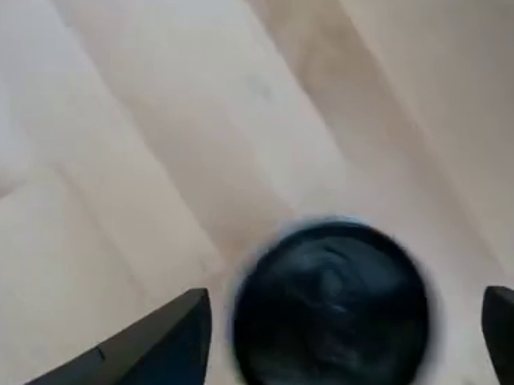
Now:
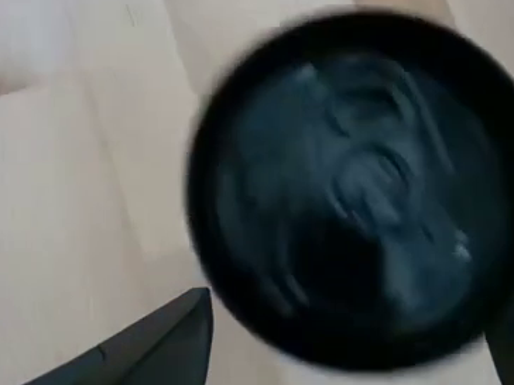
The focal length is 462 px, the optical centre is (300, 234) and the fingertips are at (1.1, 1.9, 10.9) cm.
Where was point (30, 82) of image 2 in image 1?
[14, 185]
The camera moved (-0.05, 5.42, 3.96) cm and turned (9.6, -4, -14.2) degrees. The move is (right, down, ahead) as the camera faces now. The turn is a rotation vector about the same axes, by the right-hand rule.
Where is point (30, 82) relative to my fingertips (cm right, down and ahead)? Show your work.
Match in image 1: (14, 185)
Lens distortion: small
Without the rotation = (14, 185) rotated by (-9.6, 4, 14.2) degrees = (71, 201)
Parallax in y = 201 - 82 = 119 px
Pixels from centre = 201 - 234 = -33 px
Depth = (focal length · move down - pixels from centre · move ahead) / parallax = (462 · 5.42 - (-33) · 3.96) / 119 = (2504.04 - (-130.68)) / 119 = 2634.72 / 119 = 22.1 cm
Right of the camera ≈ -13.1 cm
Down from the camera ≈ -7.4 cm
Offset = (right, down, depth) - fingertips = (-13.1, -7.4, 22.1) - (1.1, 1.9, 10.9) = (-14.2, -9.3, 11.2) cm
Between the fingers? no
